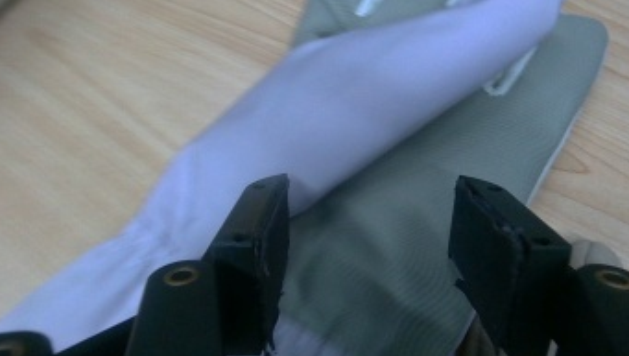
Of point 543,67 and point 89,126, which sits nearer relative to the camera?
point 543,67

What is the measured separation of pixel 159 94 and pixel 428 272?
133mm

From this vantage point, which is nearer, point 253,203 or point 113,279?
point 253,203

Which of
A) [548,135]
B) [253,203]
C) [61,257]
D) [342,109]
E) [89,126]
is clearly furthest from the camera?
[89,126]

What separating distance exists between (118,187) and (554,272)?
14.7 centimetres

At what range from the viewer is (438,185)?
0.114m

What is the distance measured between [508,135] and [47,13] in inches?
8.28

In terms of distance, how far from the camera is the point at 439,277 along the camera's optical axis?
97 mm

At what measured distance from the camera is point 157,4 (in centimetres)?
19.3

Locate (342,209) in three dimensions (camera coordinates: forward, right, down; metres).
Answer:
(0.110, 0.008, 0.009)

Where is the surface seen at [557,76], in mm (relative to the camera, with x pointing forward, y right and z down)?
(139, 86, -36)

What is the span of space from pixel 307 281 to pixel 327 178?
0.087 ft

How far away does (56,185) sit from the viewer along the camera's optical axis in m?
0.158

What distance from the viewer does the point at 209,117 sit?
166mm

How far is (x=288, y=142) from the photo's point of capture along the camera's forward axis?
0.313 ft

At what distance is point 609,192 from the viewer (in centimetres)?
14.0

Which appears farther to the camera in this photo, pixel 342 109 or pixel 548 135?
pixel 548 135

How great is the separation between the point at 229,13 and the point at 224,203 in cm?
12.3

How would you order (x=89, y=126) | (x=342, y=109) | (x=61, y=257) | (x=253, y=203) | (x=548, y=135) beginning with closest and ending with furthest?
(x=253, y=203) → (x=342, y=109) → (x=548, y=135) → (x=61, y=257) → (x=89, y=126)

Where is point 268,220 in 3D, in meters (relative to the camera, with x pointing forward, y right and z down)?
(0.075, -0.009, 0.008)

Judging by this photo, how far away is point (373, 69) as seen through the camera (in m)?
0.094

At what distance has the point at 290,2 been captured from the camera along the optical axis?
0.616 feet

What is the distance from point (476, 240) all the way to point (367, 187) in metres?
0.039
